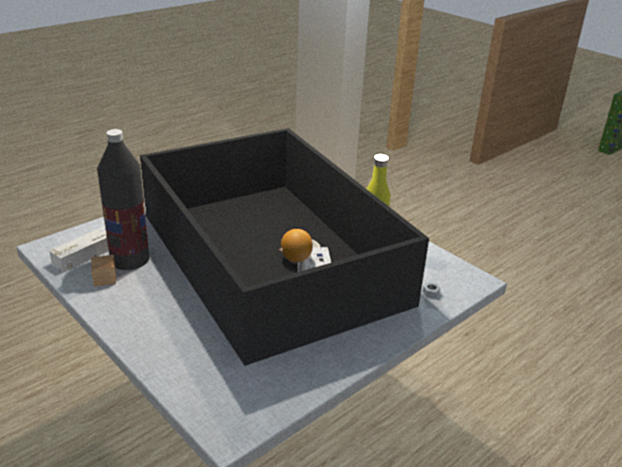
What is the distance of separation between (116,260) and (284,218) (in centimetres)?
43.5

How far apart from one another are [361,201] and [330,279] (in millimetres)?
309

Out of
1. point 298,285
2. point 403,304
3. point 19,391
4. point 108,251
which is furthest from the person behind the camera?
point 19,391

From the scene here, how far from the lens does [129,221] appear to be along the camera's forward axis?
55.55 inches

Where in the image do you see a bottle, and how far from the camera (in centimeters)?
[123,204], 138.6 centimeters

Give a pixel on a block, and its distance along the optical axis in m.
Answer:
[103,270], 1.402 m

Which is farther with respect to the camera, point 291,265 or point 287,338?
point 291,265

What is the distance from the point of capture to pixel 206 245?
1272 millimetres

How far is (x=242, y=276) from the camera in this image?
4.808 feet

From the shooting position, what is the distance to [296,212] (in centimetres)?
171.1

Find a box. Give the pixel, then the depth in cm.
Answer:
[79,250], 146.6 cm

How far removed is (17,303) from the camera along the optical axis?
243.3 centimetres

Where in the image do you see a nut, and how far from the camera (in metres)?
(431,289), 1.454 metres

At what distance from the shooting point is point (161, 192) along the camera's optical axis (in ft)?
4.86

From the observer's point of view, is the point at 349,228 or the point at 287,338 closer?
the point at 287,338

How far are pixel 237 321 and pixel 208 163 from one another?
1.914 ft

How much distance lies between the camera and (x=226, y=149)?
5.508ft

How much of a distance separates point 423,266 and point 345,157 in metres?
1.65

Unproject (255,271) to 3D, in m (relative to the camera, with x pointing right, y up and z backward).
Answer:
(-0.124, -0.084, -1.485)

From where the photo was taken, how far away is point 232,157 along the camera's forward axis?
1698 millimetres

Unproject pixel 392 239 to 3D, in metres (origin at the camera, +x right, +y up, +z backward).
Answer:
(0.172, -0.012, -1.413)
